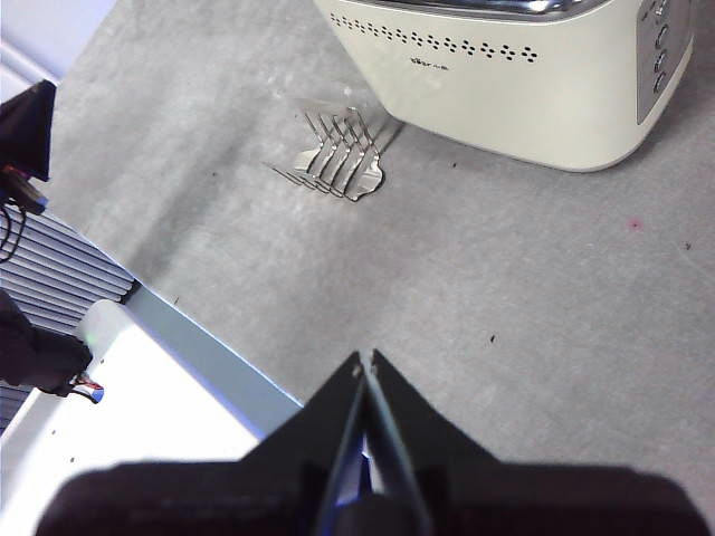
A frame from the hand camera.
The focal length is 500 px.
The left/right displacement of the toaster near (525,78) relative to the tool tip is 98 mm to the right.
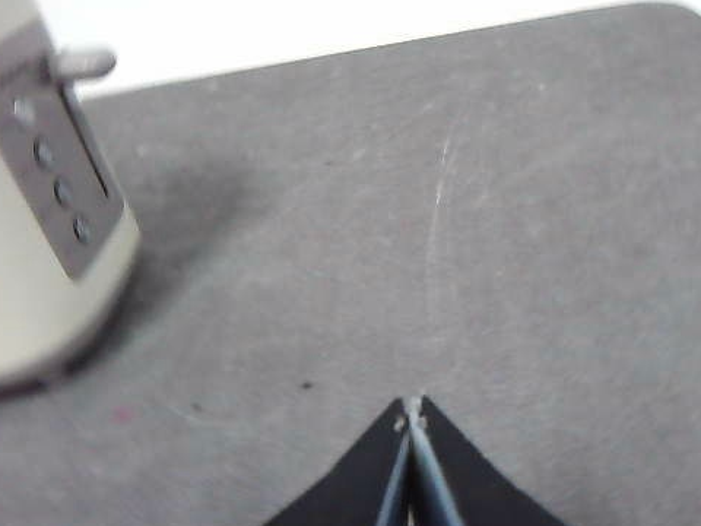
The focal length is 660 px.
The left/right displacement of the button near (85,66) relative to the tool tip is 162 mm to the left.
